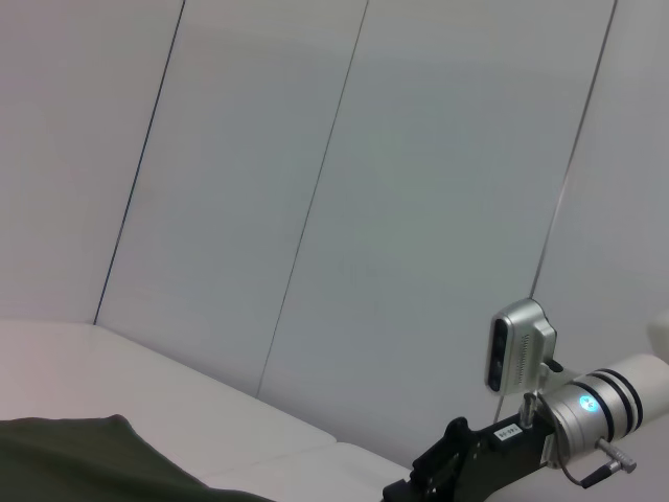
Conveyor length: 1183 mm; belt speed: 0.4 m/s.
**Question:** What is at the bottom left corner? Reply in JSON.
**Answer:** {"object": "dark green cloth"}

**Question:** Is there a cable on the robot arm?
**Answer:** Yes, there is

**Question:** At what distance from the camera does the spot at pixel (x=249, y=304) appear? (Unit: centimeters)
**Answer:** About 106.7 cm.

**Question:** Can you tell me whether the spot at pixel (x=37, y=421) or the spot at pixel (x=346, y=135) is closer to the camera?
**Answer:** The spot at pixel (x=37, y=421).

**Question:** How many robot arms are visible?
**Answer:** Just one

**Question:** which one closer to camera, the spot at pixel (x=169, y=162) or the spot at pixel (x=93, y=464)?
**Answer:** The spot at pixel (x=93, y=464).

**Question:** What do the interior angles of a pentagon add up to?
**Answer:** The interior angles of a pentagon add up to 540 degrees.

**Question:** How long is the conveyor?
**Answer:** The conveyor is 1183 mm long.

